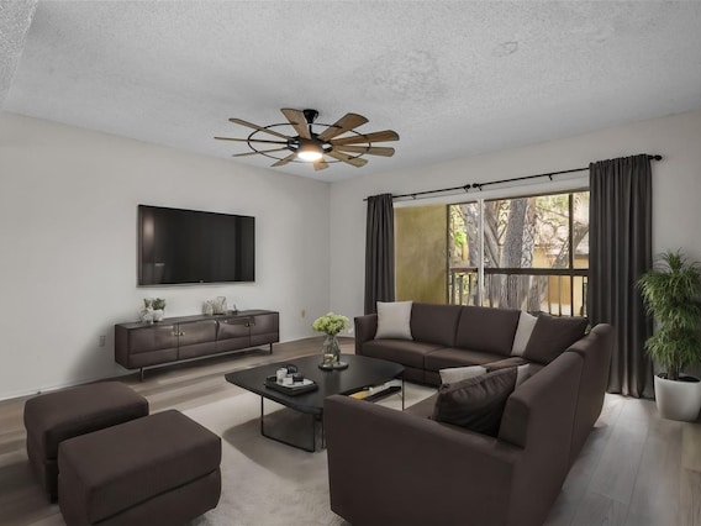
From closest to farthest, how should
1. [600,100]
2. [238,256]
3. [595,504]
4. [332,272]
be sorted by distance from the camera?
[595,504], [600,100], [238,256], [332,272]

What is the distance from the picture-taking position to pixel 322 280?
6.84m

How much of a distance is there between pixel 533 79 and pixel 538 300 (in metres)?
2.87

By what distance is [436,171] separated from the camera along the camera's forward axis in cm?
564

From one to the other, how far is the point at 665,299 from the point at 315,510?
126 inches

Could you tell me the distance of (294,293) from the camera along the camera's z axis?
21.1 feet

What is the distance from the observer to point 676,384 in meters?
3.24

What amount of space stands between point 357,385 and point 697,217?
3.42 m

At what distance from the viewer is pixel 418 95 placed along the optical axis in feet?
11.2

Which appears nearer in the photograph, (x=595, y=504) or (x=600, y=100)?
(x=595, y=504)

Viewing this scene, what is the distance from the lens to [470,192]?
5.27m

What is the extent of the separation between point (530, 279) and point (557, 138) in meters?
1.69

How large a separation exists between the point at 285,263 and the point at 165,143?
2.35 m

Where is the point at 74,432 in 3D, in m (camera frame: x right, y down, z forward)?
(-1.49, 0.92, 2.24)

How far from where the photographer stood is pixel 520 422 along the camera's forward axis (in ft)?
4.91

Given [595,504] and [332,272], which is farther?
[332,272]

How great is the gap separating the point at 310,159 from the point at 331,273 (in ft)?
11.6

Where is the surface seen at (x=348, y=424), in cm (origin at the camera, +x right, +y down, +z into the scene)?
(-1, 72, 185)

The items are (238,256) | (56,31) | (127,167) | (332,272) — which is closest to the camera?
(56,31)

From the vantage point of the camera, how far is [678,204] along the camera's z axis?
379 cm

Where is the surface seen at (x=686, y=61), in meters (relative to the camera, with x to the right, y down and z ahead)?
(2.30, -1.38, 2.81)

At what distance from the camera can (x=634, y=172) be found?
12.9ft

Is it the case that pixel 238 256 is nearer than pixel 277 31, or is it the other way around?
pixel 277 31
